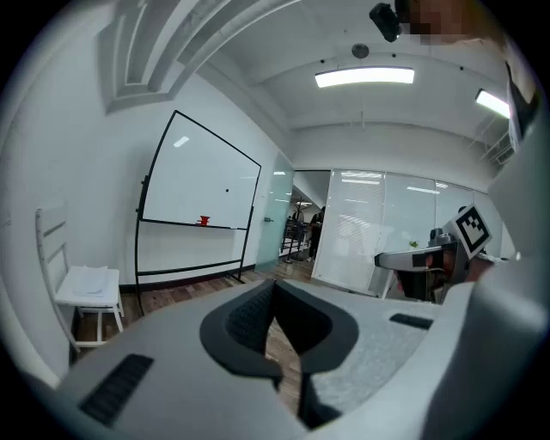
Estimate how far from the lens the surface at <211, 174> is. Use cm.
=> 114.9 cm
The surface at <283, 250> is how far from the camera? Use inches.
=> 144.3 in
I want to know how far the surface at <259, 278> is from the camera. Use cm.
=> 209.0 cm
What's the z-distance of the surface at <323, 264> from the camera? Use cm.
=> 251.6 cm
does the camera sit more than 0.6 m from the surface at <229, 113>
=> yes
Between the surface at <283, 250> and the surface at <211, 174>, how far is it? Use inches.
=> 117.7 in
